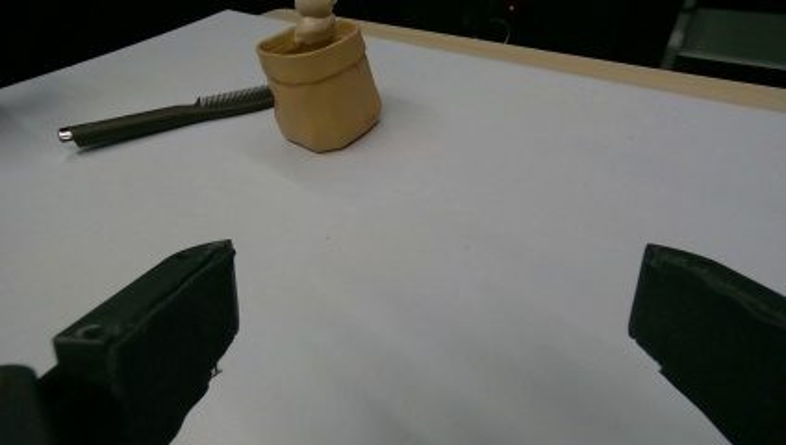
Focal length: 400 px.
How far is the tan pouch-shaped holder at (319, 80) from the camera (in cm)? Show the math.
Real span: about 7.4 cm
Edges: (311, 49), (339, 147)
Span in the image = sqrt((339 - 311)^2 + (147 - 49)^2) = 102 px
Distance = focal length * real span / span in the image = 400 * 7.4 / 102 = 29.0 cm
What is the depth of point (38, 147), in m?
0.37
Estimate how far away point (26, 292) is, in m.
0.24
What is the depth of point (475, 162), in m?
0.29
